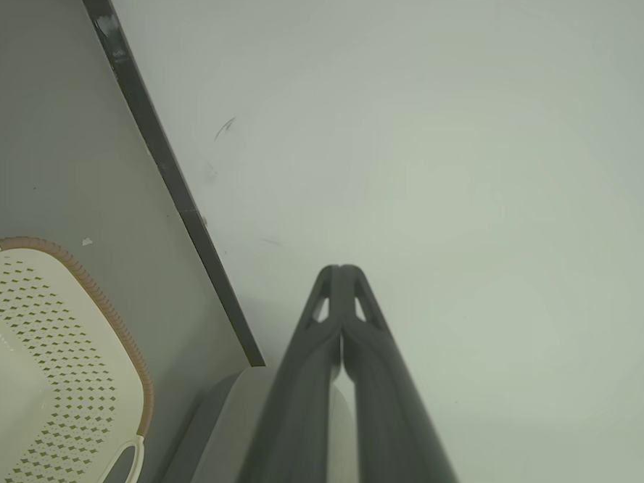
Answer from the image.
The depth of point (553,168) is 581 mm.
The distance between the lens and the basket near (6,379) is 431 mm.
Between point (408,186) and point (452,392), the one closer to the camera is point (408,186).
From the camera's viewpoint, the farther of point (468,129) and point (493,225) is point (493,225).
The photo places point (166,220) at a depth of 732 mm.
